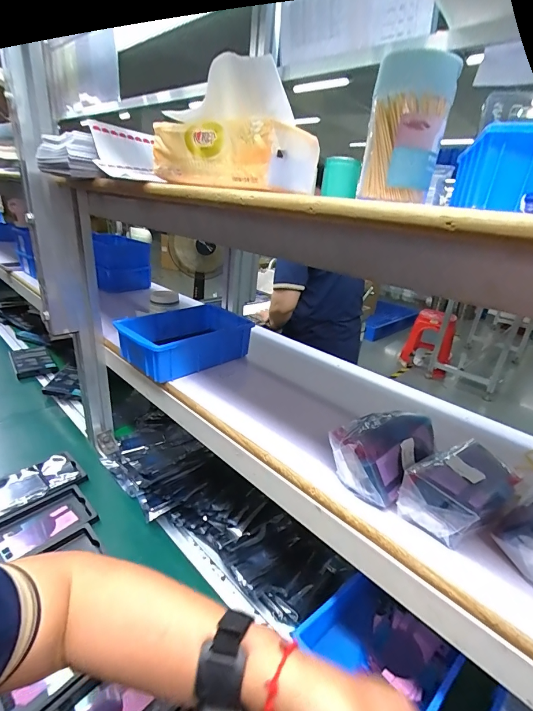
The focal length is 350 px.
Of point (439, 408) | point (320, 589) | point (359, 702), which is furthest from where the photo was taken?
point (439, 408)

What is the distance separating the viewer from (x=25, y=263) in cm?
96.1

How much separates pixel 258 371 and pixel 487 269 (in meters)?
0.43

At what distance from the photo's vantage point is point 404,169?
0.729 ft

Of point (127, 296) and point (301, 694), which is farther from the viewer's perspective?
point (127, 296)

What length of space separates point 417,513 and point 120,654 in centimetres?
26.3

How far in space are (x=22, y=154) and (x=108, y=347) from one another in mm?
334

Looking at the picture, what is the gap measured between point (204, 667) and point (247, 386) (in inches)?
14.05

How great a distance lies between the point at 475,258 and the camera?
188mm

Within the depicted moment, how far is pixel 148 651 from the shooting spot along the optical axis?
0.871 feet

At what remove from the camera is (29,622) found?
255mm

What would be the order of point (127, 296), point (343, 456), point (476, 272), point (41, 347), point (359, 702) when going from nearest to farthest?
point (476, 272) < point (359, 702) < point (343, 456) < point (127, 296) < point (41, 347)

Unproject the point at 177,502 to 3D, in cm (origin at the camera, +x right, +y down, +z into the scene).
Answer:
(-14.1, 23.2, 55.9)

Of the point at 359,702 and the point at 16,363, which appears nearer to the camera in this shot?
the point at 359,702

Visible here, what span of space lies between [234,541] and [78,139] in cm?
55.3

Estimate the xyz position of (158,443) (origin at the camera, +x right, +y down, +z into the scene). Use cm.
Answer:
(-22.0, 18.0, 71.9)

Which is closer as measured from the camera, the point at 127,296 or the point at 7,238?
the point at 127,296

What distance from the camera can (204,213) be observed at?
0.37 meters

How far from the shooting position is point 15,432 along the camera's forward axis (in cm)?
73.9

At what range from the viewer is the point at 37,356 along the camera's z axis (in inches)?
38.79

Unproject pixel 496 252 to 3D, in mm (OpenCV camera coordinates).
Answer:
(118, -53, 181)

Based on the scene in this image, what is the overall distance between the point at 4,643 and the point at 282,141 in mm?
414

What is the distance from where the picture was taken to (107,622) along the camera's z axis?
0.28 m
